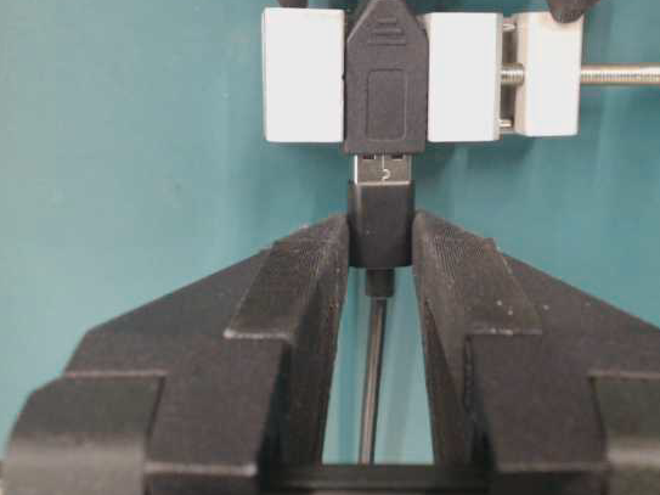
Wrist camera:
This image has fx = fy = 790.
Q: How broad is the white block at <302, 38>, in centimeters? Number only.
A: 1.4
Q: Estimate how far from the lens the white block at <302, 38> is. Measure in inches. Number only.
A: 5.5
